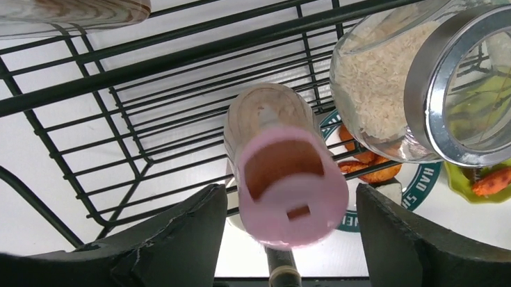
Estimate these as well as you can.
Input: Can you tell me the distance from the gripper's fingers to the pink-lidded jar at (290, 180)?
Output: About 3.3 cm
